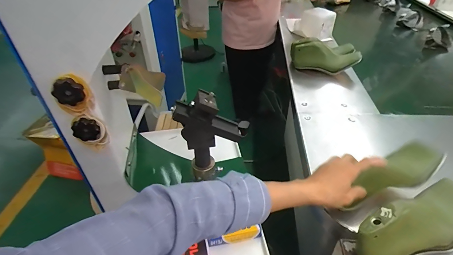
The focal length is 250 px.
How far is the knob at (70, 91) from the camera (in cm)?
33.7
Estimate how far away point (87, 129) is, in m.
0.370
